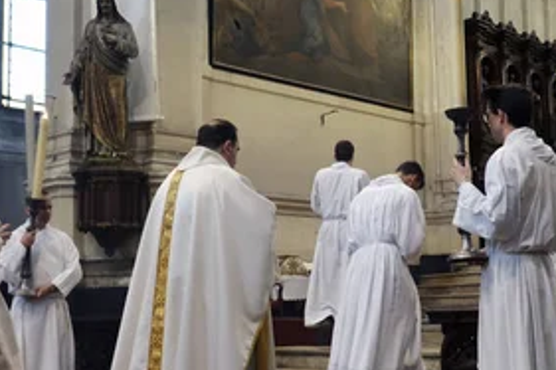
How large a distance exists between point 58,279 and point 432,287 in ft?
16.5

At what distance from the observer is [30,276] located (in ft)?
21.2

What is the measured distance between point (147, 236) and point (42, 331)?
2681 millimetres

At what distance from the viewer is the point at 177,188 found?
4178 mm

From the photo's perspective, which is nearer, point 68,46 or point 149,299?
point 149,299

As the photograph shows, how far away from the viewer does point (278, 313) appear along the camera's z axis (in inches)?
365

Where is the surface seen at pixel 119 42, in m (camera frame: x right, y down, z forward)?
(-1.46, -1.32, 8.82)

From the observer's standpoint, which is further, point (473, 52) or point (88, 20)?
point (473, 52)

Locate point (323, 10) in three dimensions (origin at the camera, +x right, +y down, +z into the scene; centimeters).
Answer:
(55, -210, 1120)

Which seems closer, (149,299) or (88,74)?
(149,299)

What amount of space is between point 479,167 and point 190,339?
979 cm

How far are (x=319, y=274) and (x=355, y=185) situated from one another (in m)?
0.81

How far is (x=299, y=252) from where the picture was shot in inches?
416

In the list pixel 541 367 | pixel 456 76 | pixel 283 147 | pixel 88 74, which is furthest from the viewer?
pixel 456 76

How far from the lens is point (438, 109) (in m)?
12.5

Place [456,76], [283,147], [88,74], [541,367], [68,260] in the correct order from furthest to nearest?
[456,76] → [283,147] → [88,74] → [68,260] → [541,367]

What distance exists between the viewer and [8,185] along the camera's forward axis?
15.3 metres

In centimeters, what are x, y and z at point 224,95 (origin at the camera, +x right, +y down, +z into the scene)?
(-57, -96, 1011)

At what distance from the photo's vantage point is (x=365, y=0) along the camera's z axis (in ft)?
38.8

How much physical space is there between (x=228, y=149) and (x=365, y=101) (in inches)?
300

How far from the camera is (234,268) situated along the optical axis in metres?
4.08

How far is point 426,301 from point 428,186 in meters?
2.63

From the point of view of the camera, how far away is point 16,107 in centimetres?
1540
